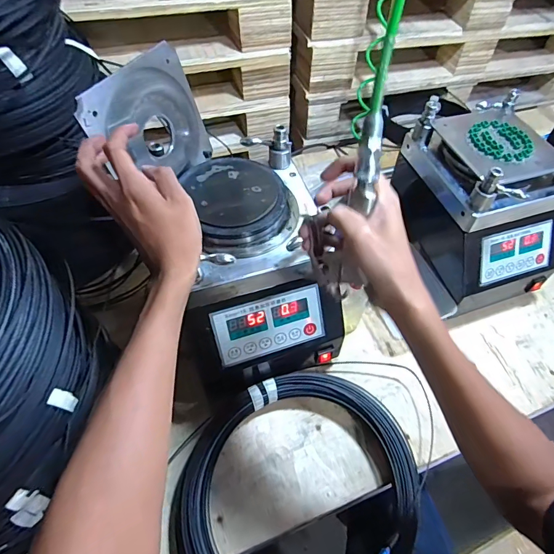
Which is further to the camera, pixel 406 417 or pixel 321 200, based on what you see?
pixel 406 417

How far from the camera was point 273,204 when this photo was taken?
52.5 cm

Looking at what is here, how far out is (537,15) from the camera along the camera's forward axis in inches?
41.85

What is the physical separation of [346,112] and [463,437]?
964 millimetres

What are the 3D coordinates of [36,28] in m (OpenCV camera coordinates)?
(-0.309, -0.325, 0.531)

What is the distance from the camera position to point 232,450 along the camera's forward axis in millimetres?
597

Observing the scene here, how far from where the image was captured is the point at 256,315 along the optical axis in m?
0.54

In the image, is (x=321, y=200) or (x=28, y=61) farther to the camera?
(x=28, y=61)

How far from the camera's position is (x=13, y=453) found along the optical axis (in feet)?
1.21

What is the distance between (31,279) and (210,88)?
79.1cm

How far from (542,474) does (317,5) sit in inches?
37.18

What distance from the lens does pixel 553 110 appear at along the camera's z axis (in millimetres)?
1104

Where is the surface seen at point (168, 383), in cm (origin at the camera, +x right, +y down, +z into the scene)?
(-9.2, 9.3, 35.4)

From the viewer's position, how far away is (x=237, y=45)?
0.87 m

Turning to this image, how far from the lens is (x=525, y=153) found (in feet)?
1.90

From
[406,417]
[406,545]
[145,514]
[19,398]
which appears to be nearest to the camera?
[145,514]

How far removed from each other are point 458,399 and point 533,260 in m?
0.43

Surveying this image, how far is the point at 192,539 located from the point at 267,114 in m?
0.93

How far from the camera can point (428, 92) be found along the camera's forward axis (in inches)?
45.31

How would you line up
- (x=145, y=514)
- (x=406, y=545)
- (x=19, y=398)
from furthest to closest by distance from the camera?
(x=406, y=545)
(x=19, y=398)
(x=145, y=514)

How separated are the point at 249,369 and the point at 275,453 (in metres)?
0.13

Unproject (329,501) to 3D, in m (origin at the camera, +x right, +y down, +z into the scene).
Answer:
(0.078, 0.318, 0.557)
